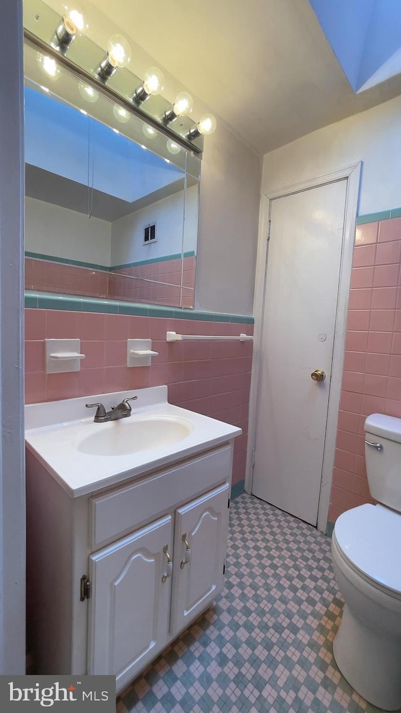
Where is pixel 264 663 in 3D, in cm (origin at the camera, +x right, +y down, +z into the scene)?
(22, 106, 100)

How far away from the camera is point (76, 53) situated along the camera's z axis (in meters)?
1.02

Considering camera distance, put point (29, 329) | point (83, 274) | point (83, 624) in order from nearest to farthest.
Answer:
point (83, 624)
point (29, 329)
point (83, 274)

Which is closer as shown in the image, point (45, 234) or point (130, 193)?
point (45, 234)

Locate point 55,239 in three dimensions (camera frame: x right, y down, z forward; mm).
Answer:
(-525, -425, 1051)

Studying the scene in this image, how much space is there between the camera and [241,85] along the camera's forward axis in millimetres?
1298

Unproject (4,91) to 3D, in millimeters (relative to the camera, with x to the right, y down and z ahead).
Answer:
(-323, -435, 477)

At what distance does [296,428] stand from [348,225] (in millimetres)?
1161

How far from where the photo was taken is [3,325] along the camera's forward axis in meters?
0.52

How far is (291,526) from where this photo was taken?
1.73 metres

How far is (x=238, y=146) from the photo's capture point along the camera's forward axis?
1652 mm

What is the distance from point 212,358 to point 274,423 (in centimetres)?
63

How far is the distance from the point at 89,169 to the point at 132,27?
0.52 metres

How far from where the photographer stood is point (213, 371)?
1666 mm

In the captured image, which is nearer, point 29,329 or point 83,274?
point 29,329

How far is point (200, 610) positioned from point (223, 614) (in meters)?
0.19

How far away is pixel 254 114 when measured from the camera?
147 centimetres

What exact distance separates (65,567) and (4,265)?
28.4 inches

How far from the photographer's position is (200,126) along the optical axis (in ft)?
4.33

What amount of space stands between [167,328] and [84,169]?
0.70m

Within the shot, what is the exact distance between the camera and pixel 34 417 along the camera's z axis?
97 cm

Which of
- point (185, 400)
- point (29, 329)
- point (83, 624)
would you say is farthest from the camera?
point (185, 400)

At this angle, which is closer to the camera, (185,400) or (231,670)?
(231,670)
